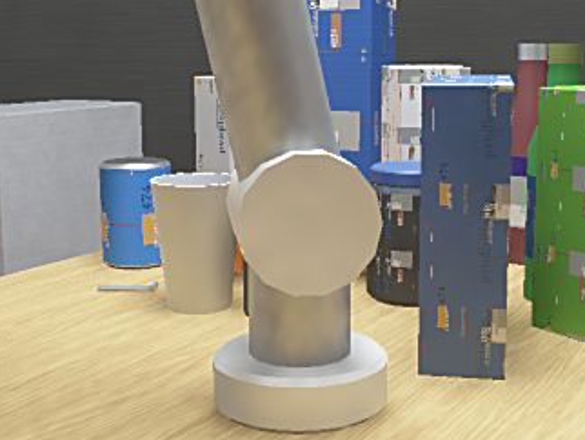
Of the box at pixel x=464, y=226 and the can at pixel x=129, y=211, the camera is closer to the box.
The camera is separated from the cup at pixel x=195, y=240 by 80.8 cm.
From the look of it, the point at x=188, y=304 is 82.5 cm from the camera.
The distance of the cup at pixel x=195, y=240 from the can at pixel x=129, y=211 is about 19.0 cm.
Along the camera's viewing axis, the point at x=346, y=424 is 57.7 cm out.
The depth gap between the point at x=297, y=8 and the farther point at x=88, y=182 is 170.7 cm.
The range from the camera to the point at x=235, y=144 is 57.8 cm.
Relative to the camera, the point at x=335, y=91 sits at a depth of 115.1 cm.
